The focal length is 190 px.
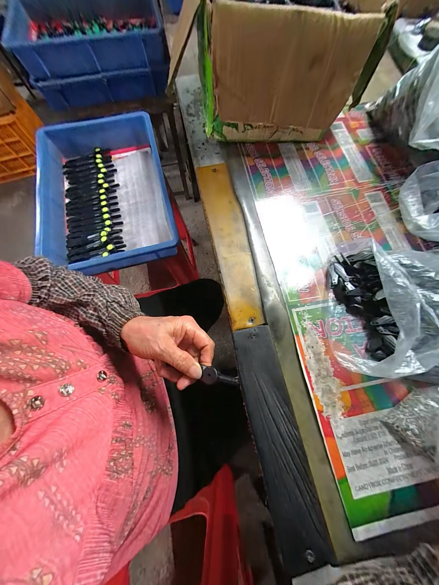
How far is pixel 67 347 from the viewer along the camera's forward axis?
217mm

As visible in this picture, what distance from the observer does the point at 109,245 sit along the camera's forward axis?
0.444 m

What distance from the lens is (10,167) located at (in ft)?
4.082

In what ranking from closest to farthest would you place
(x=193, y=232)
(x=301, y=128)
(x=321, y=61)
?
(x=321, y=61) → (x=301, y=128) → (x=193, y=232)

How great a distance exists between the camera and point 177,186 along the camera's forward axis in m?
1.115

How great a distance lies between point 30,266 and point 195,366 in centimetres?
29.7

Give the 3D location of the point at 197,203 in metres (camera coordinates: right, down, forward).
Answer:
(-0.129, -0.532, 1.131)

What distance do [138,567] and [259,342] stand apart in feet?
3.425

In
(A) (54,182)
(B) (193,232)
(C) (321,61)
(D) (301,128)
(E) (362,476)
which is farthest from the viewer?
(B) (193,232)

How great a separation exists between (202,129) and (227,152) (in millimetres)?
84

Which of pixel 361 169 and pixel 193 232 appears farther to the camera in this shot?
pixel 193 232

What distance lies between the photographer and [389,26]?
233mm

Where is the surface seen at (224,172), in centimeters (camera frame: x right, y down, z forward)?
(0.9, -21.5, 33.7)

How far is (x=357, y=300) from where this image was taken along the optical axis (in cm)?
25.2

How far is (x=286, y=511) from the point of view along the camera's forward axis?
7.46 inches

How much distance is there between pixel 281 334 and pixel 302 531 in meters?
0.187

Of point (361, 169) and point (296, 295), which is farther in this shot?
point (361, 169)

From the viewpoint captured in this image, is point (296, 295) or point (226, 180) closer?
point (296, 295)

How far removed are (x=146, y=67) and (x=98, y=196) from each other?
54.6cm

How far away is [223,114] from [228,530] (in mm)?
990

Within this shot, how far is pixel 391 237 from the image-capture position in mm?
296

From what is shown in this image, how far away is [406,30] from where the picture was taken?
1.409 ft

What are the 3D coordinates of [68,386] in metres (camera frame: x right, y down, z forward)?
(-0.159, 0.099, 0.199)
